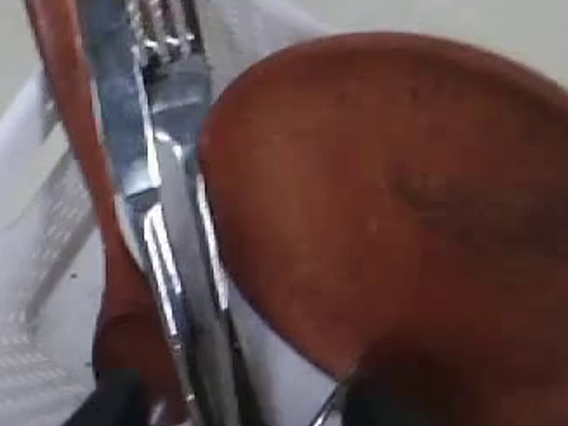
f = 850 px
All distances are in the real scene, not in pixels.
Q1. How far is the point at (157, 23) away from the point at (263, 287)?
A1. around 96 millimeters

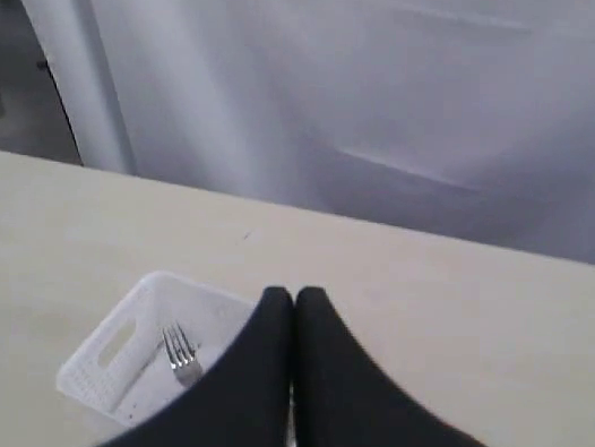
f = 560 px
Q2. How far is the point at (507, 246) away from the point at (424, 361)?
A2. around 504 millimeters

